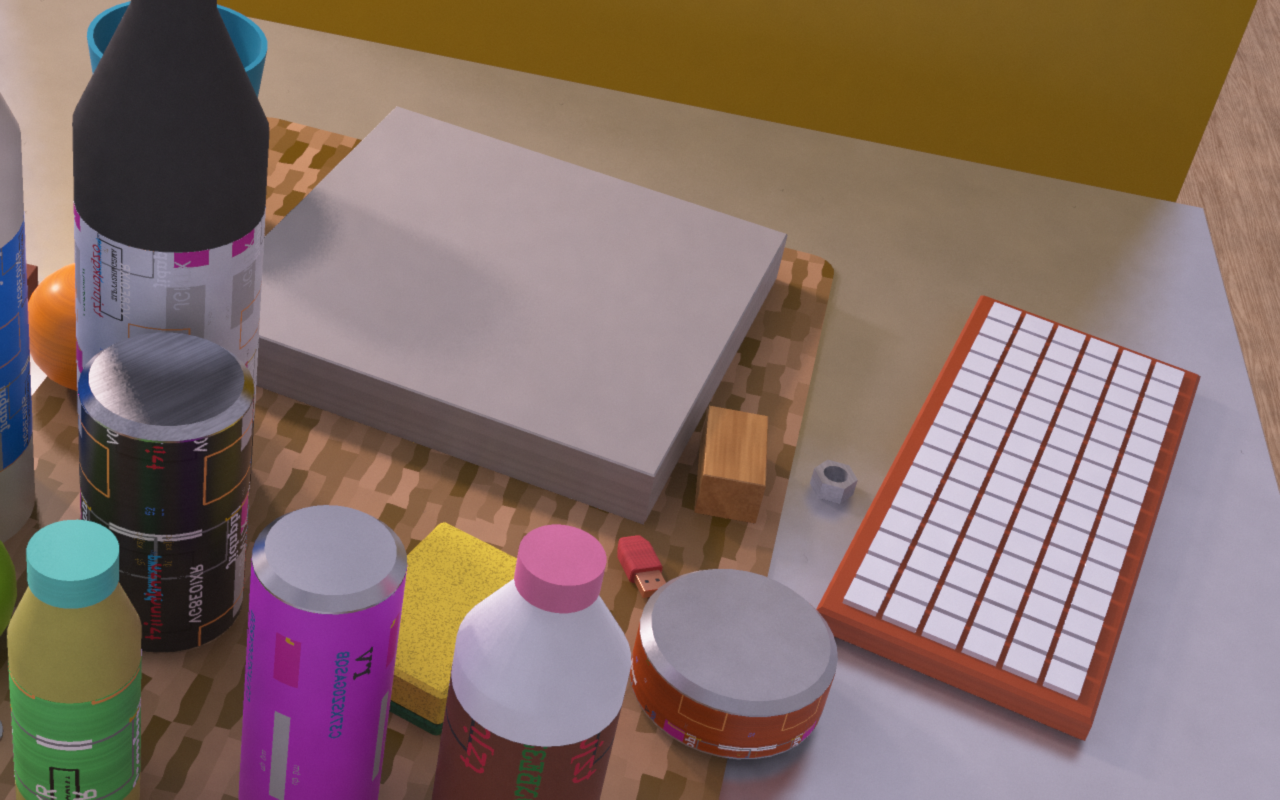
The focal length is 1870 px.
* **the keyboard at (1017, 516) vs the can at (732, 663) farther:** the keyboard
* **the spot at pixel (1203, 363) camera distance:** 108.0 cm
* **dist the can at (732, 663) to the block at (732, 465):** 14.1 cm
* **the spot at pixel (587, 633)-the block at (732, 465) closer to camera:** the spot at pixel (587, 633)
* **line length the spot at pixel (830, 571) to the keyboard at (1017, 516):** 10.1 cm
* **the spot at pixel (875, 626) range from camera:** 84.0 cm
